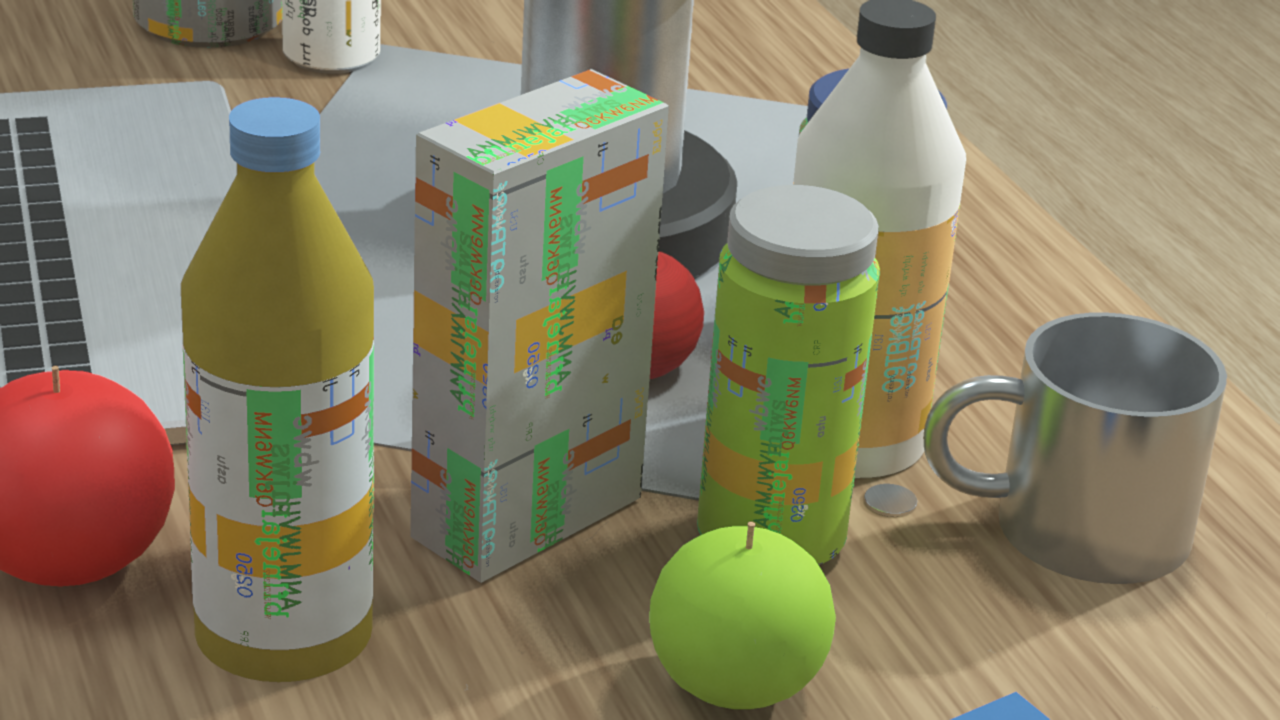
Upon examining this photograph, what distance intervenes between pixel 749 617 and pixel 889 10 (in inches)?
10.05

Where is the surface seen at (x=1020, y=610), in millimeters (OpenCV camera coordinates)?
(149, 98, 976)

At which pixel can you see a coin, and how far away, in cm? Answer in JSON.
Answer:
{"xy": [890, 500], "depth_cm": 103.3}

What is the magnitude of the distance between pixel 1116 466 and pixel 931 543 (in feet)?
0.285

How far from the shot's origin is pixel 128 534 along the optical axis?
36.46 inches

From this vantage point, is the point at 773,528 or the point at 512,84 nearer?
the point at 773,528

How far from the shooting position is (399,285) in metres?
1.165

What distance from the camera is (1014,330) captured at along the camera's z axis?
116.5 centimetres

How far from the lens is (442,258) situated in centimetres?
91.4

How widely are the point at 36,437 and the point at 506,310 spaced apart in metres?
0.177

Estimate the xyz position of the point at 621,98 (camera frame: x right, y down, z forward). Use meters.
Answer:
(-0.007, -0.098, 0.935)

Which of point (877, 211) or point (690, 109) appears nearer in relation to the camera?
point (877, 211)

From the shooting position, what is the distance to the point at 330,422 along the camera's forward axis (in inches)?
33.95

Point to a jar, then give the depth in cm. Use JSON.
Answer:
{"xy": [789, 366], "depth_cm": 92.9}

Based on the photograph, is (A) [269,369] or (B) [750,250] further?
(B) [750,250]

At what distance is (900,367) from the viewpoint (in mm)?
1023

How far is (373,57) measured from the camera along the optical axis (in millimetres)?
1368

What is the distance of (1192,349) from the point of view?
1.008 meters

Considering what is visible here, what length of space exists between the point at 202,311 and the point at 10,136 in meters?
0.445
